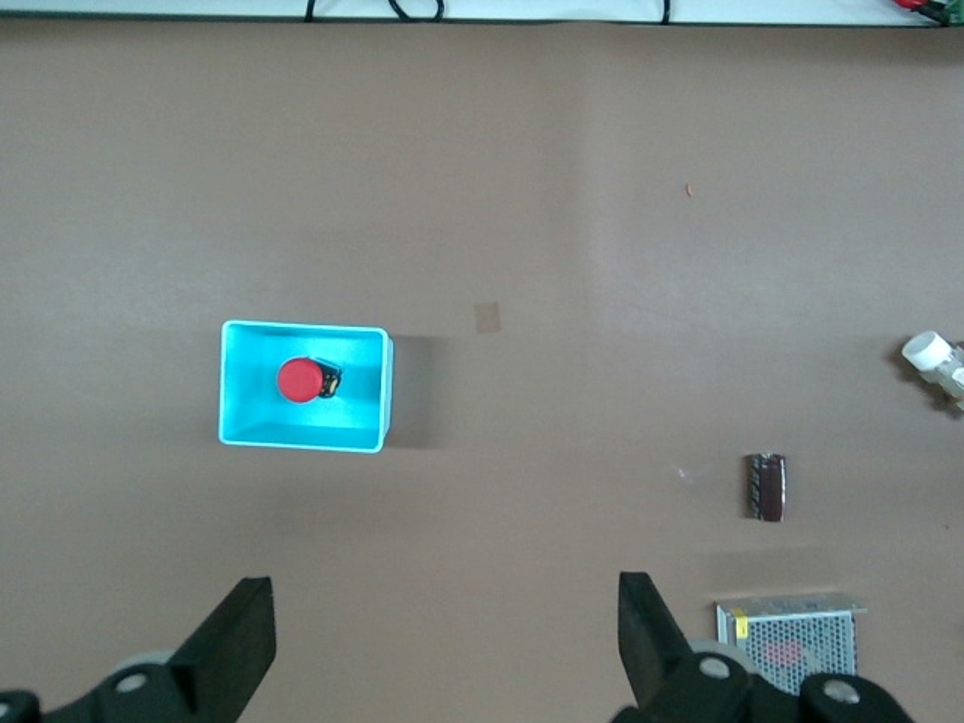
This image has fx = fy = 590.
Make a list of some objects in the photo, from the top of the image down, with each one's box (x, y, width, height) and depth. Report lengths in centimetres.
1. blue plastic bin: [218, 321, 175, 132], 55.6 cm
2. bottle with red cap: [277, 357, 65, 47], 49.5 cm
3. metal power supply: [717, 593, 149, 101], 54.3 cm

